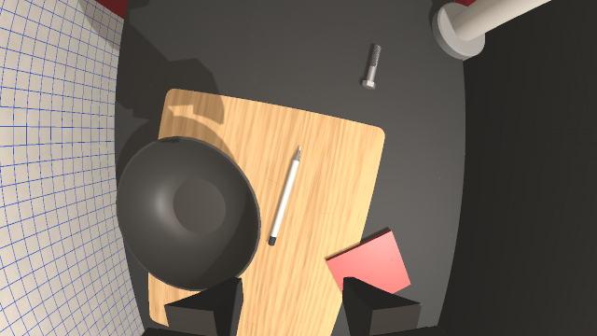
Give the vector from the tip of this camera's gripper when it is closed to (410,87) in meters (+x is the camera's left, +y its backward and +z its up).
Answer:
(-0.161, -0.220, 0.174)

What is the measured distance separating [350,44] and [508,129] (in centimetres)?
45.9

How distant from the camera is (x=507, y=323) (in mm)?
435

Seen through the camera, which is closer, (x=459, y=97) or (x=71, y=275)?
(x=459, y=97)

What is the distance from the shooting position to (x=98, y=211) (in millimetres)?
582

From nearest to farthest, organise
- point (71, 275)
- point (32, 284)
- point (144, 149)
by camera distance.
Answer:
point (144, 149) → point (32, 284) → point (71, 275)

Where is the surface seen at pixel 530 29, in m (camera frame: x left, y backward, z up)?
(-0.494, -0.379, 0.295)

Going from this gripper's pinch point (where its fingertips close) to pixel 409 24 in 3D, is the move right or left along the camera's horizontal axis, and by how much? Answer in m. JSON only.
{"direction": "right", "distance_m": 0.165}

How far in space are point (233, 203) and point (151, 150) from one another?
12.9 cm

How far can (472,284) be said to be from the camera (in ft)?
2.006

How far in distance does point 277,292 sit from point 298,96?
282mm

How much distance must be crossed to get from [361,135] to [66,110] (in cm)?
62.5

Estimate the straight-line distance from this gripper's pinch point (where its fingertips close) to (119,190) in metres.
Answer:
0.280

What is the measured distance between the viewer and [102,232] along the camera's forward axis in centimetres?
59.5

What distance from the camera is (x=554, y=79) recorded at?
341mm

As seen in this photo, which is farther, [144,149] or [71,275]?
[71,275]

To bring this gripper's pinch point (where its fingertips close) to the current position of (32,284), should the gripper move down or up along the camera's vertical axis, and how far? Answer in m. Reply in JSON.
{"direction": "down", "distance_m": 0.171}

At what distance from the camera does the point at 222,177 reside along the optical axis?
1.143 ft

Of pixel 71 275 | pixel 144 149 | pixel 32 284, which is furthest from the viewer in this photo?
pixel 71 275

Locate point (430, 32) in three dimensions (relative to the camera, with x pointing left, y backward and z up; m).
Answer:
(-0.198, -0.342, 0.202)

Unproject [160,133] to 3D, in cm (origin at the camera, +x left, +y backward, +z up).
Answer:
(19.6, -35.3, 5.0)

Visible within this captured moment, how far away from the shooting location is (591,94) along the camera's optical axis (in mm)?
257

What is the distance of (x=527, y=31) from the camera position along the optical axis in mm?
390

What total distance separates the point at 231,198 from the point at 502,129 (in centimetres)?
62.1

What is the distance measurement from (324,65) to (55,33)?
58.1 cm

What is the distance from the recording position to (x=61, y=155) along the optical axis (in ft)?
1.472
